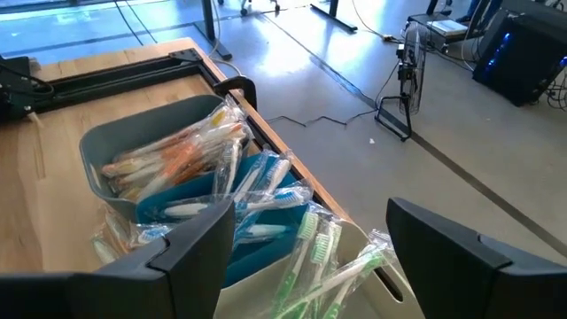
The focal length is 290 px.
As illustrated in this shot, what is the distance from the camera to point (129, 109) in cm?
53.8

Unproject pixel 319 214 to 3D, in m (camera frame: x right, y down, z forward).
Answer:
(0.032, 0.059, 0.301)

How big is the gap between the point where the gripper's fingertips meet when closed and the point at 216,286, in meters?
0.045

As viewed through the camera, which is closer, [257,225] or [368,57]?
[257,225]

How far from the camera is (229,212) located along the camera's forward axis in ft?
0.311

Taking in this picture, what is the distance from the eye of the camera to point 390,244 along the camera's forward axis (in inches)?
11.00

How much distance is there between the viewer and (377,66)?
8.013 feet

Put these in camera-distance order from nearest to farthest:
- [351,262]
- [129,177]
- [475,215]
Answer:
[351,262] < [129,177] < [475,215]

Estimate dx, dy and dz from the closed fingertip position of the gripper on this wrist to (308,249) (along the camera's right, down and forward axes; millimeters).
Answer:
(9, 73, 181)

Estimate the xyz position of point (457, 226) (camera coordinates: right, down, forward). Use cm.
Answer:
(4.7, 1.9, 7.9)

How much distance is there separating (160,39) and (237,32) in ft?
2.306

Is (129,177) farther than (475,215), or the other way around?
(475,215)

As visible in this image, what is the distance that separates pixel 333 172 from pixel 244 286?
134.7 cm

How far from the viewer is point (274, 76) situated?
223.8 centimetres

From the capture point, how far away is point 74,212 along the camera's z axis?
0.384m

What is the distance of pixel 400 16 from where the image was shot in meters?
3.242

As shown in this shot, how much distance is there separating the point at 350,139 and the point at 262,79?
34.33 inches

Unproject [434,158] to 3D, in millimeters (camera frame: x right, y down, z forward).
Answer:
(880, -5, 1725)

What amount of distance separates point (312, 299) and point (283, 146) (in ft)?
0.933

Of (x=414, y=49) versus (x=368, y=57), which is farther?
(x=368, y=57)

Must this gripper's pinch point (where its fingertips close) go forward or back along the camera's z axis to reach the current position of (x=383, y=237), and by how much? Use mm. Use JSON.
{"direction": "forward", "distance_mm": 177}

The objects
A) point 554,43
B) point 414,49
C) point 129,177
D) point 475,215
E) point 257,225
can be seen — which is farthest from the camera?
point 554,43

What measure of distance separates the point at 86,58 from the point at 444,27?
298.7 centimetres

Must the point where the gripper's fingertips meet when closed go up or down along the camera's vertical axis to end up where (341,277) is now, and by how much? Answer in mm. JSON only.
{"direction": "down", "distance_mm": 89}

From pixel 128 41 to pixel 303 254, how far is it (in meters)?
2.757

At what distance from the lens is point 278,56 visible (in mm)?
2475

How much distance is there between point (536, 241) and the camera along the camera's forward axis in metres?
1.379
